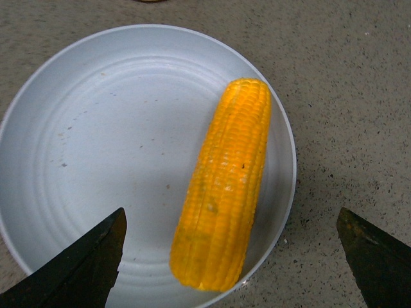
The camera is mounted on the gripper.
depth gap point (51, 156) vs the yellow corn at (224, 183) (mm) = 38
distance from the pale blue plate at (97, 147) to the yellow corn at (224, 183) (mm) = 115
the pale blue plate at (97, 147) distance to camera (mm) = 212
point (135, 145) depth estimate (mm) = 215
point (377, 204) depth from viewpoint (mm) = 221
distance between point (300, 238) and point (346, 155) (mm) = 87
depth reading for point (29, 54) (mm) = 234
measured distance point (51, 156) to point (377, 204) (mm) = 278
